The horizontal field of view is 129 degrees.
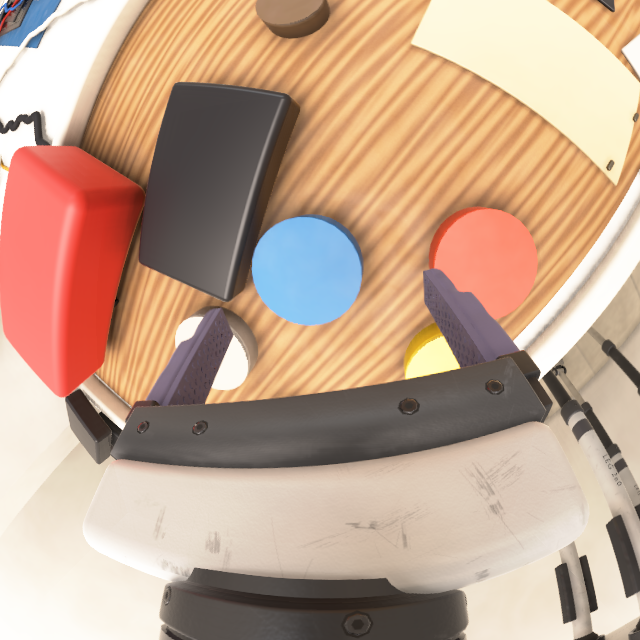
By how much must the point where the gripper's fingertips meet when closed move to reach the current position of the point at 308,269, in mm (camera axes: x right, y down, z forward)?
(-12, -40, 116)

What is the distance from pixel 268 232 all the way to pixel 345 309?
0.106 meters

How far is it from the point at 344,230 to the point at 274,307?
0.106m

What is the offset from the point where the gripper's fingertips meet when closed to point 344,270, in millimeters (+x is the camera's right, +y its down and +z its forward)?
(22, -38, 109)

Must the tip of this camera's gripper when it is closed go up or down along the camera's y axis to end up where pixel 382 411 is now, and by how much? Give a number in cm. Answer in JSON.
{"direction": "down", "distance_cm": 2.8}

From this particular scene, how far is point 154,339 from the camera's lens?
40.1 cm

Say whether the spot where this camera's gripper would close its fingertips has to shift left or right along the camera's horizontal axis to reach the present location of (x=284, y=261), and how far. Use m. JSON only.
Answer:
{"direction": "left", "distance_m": 0.035}

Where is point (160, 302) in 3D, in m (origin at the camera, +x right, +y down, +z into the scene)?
(-0.230, -0.025, 0.366)

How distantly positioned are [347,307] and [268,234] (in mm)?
104

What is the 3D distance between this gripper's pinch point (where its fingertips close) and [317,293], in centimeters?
12.6

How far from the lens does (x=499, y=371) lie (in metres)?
0.058

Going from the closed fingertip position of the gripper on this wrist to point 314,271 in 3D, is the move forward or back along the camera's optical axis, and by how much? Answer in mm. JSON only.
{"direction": "forward", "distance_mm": 115}

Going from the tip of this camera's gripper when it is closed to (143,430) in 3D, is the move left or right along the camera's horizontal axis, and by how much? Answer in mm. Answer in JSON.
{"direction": "left", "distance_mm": 50}

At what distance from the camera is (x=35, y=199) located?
0.584 ft

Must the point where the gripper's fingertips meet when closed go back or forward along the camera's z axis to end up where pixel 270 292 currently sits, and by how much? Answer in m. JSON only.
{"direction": "forward", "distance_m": 0.134}

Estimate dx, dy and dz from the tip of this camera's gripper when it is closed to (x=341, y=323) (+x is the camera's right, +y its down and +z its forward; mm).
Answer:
(23, 12, 171)

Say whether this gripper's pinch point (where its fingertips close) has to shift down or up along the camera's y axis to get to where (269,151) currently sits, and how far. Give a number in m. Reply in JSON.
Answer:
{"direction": "up", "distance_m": 0.140}

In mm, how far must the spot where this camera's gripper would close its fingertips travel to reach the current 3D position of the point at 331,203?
159

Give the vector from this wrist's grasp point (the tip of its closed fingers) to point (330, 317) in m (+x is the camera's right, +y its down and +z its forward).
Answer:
(0.009, 0.006, 0.133)

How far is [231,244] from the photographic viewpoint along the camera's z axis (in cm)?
26.0
